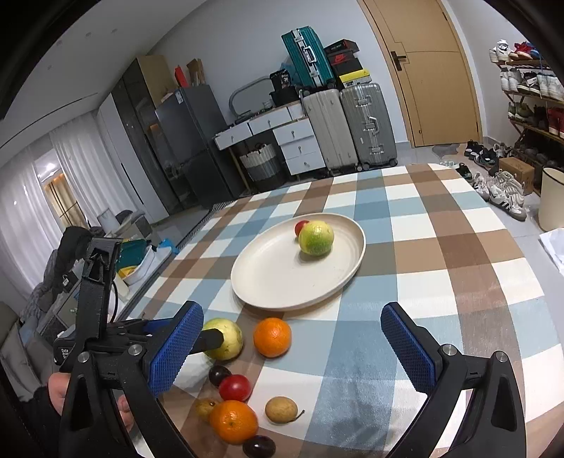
Suppose the big green-yellow mottled fruit near 316,237 doesn't move. Would the orange near 273,334 have to travel farther from the camera or closer to the camera to reach it?
farther

Would you say the big green-yellow mottled fruit near 316,237 is wider than 2.2 centimetres? Yes or no?
yes

Seen from the camera, does the orange near 273,334 have to move closer or farther to get over to the plate near 273,276?
farther

In the camera image, is the red tomato near 235,387 up or down from the plate near 273,276?
down

If someone dragged the plate near 273,276 to the red tomato near 235,387, would that drag bring the object closer to the camera or farther from it?
closer

The red tomato near 235,387 remains still. In the picture, must the big green-yellow mottled fruit near 316,237 travel down or up to get to it?
down

Answer down or up: on screen, which way is the orange near 273,334 from the big green-yellow mottled fruit near 316,237?
down

